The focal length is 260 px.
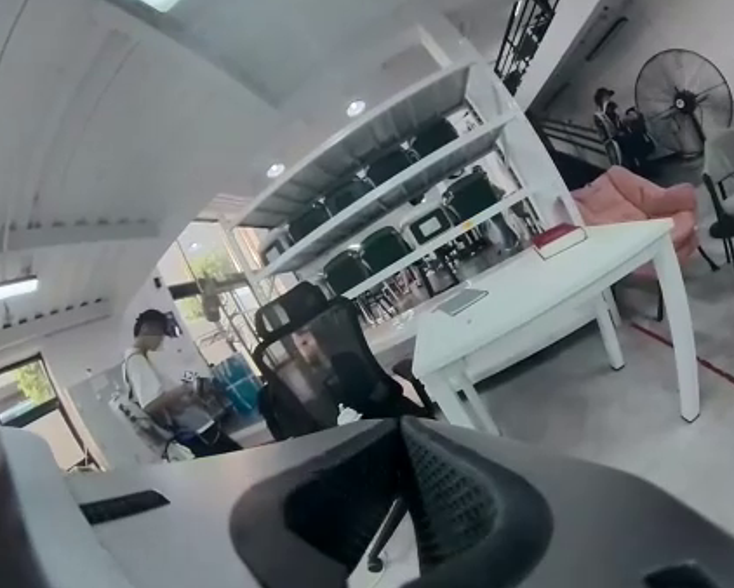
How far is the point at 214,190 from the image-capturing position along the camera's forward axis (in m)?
2.727

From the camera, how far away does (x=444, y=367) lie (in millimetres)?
651

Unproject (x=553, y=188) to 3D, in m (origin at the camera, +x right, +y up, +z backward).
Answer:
(1.413, 0.811, -1.640)

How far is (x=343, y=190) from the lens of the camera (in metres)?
1.714

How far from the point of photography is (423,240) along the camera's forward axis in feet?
5.398

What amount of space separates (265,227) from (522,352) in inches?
89.50

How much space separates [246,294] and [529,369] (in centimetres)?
620.3

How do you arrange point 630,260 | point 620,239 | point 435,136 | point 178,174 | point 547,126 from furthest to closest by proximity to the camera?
point 547,126 → point 178,174 → point 435,136 → point 620,239 → point 630,260

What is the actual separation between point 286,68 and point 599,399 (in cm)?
327.1

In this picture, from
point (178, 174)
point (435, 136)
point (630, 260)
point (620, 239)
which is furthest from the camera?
point (178, 174)

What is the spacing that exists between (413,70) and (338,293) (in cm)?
252.6

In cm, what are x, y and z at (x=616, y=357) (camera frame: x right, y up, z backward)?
(131.6, -34.9, -103.3)

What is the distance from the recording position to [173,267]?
16.407 feet

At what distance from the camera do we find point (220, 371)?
166.33 inches

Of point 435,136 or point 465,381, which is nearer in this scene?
point 465,381

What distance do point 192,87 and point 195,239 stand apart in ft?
16.299

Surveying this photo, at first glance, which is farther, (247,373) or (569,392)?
(247,373)

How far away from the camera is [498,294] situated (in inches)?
32.94

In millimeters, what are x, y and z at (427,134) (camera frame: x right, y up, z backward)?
(369, 1025, -1507)

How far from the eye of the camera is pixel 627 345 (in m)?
1.133

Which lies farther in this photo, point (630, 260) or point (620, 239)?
point (620, 239)

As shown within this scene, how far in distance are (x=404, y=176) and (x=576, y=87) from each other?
5.875 meters

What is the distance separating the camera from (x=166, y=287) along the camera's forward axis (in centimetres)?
453.9
